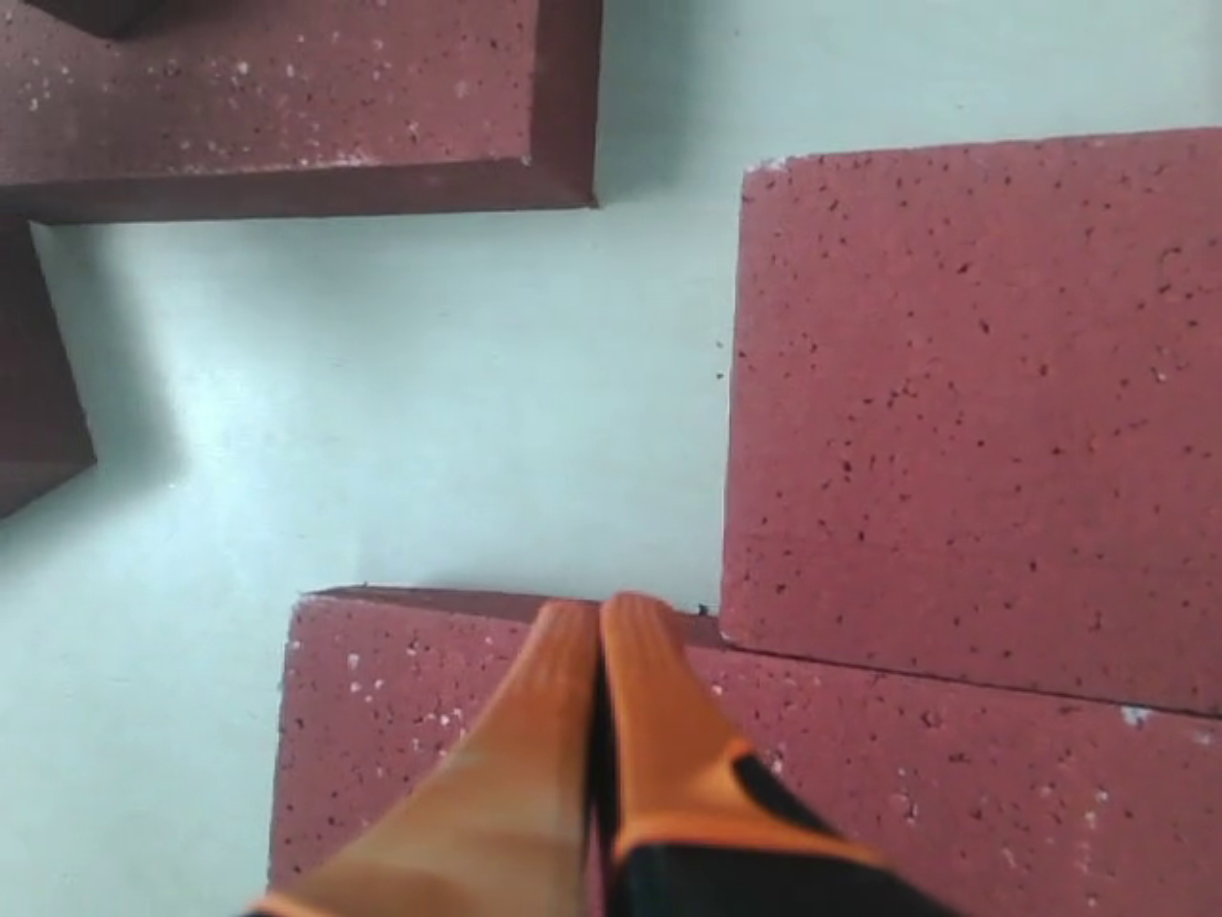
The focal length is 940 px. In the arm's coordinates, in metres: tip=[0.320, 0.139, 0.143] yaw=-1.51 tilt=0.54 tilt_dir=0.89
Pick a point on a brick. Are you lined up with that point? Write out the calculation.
Brick: pixel (974, 488)
Going straight down, the gripper lands at: (784, 560)
Gap right in the image ≈ 0.040 m
Gap up in the image ≈ 0.019 m
Image right, in the arm's axes = (cos(yaw), sin(yaw)) = (cos(-1.51), sin(-1.51)) = (0.061, -0.998)
Image up, in the arm's axes = (-sin(yaw), cos(yaw)) = (0.998, 0.061)
Move = gap right * image right + gap up * image up = 0.040 * (0.061, -0.998) + 0.019 * (0.998, 0.061) = (0.021, -0.039) m
Target = tip + move = (0.320, 0.139) + (0.021, -0.039) = (0.341, 0.100) m
Distance to move = sqrt(0.021^2 + (-0.039)^2) = 0.044 m
Lined up (within 0.02 m)? 0.044 >= 0.02, so no
